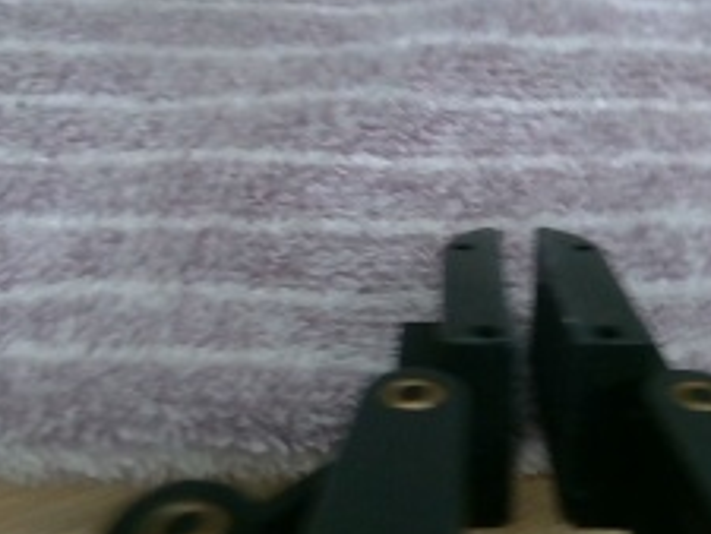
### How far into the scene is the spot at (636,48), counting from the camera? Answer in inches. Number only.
5.7

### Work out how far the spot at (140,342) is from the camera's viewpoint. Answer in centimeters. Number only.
9.9

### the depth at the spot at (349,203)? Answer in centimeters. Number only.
12.1

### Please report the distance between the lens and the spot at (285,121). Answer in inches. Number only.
5.4

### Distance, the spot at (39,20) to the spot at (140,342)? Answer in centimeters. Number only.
8.9

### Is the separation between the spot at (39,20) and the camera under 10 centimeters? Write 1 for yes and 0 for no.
0

